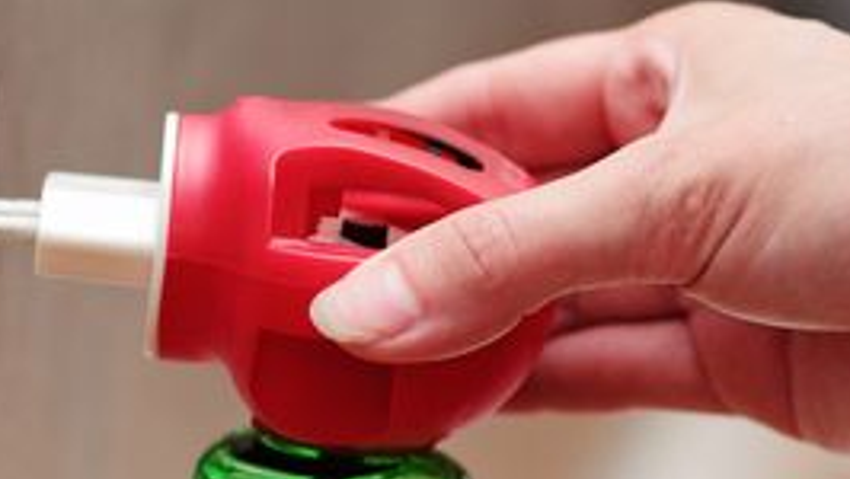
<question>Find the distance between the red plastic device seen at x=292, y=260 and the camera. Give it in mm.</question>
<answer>Roughly 514 mm.</answer>
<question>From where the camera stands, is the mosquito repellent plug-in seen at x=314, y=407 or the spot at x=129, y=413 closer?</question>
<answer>Looks like the mosquito repellent plug-in seen at x=314, y=407.</answer>
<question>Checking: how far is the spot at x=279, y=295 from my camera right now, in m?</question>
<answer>I'd estimate 0.516 m.</answer>
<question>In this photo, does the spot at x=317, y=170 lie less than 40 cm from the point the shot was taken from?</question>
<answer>No.</answer>
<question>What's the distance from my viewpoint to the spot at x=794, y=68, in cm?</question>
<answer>It's about 58.8 cm away.</answer>
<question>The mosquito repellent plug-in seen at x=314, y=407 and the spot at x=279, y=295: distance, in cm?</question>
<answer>Around 1.9 cm.</answer>
